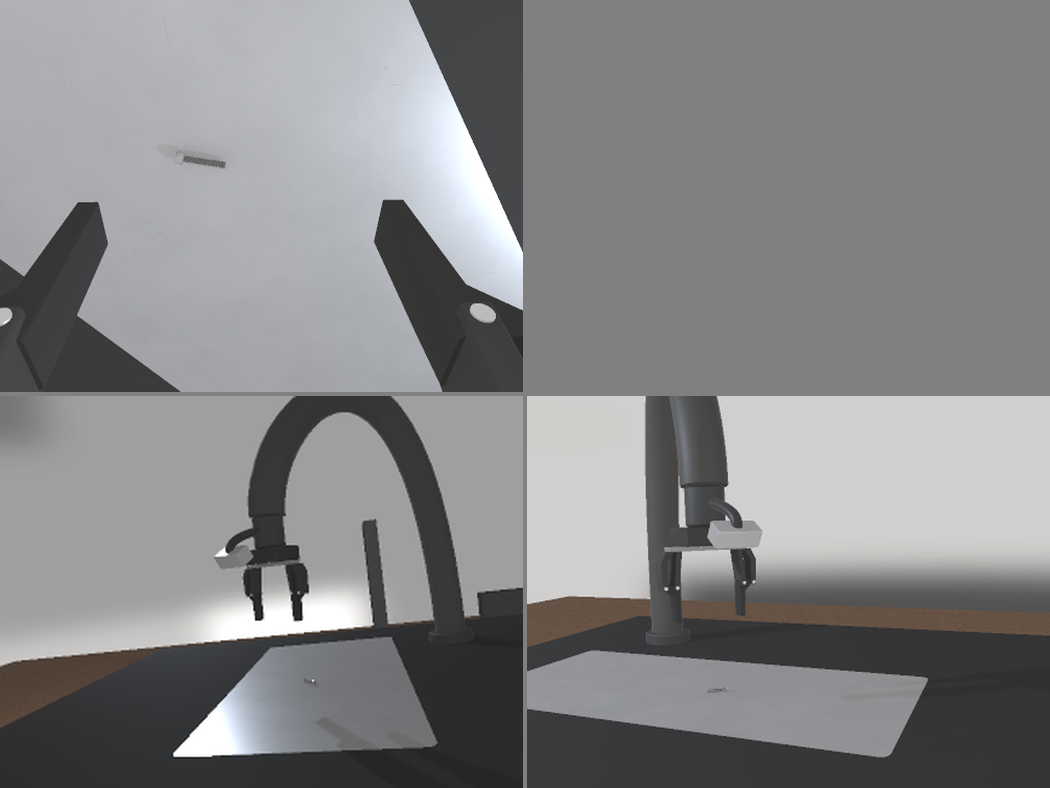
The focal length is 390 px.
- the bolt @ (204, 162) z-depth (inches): 9.2
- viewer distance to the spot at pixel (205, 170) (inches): 9.5
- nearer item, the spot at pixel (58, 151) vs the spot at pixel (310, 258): spot at pixel (58, 151)
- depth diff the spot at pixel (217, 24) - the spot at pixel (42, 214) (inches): -2.1
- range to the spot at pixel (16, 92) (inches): 8.2
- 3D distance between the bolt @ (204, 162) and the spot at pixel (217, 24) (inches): 3.0
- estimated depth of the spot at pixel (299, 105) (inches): 8.8
